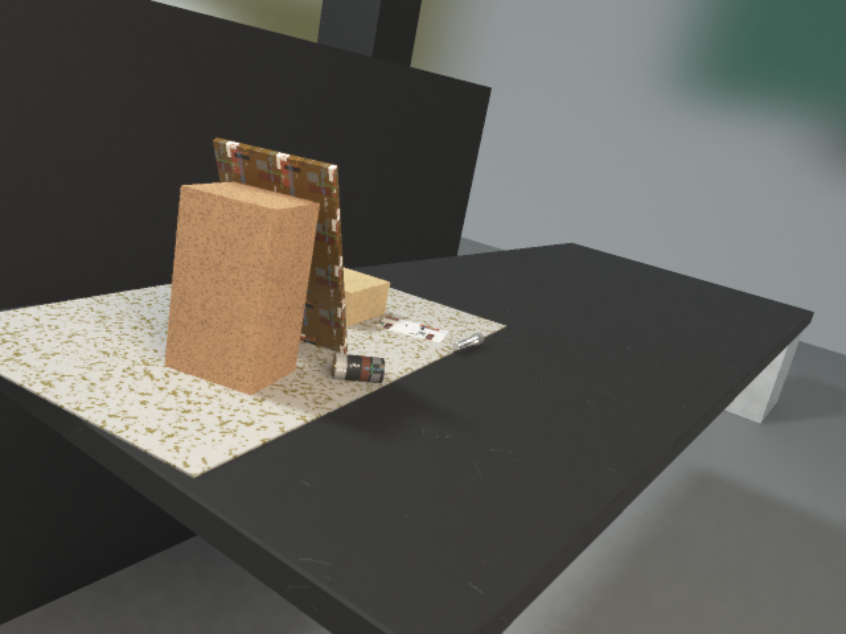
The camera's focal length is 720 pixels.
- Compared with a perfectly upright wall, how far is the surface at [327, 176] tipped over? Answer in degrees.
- About 25 degrees.
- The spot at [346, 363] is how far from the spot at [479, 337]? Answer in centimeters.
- About 25 cm.
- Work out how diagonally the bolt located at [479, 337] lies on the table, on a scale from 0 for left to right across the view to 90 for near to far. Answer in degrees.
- About 57 degrees.
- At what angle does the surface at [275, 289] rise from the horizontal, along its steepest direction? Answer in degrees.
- About 90 degrees.
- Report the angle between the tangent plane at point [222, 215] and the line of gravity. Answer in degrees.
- About 0 degrees.
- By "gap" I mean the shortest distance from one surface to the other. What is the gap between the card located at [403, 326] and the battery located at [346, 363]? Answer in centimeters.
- About 16 cm.
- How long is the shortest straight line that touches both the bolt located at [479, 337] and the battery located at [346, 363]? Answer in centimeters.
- About 15 cm.
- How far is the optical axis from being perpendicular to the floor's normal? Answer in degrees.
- About 16 degrees.
